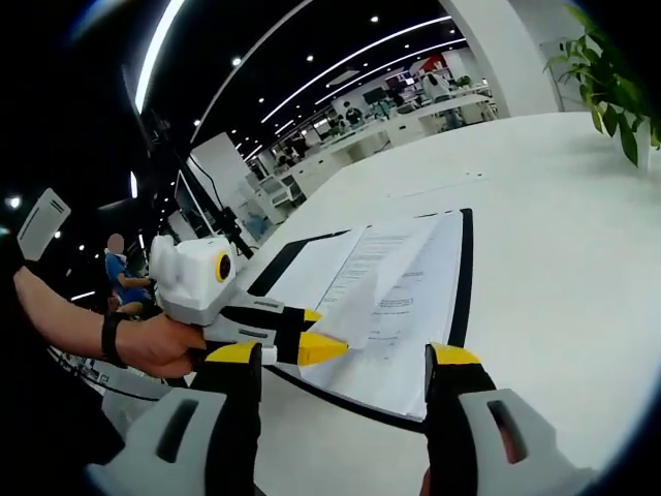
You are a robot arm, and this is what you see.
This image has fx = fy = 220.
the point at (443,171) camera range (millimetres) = 477
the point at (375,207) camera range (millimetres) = 507
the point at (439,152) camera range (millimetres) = 604
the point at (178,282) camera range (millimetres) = 144
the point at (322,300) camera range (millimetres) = 318
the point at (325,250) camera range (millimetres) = 453
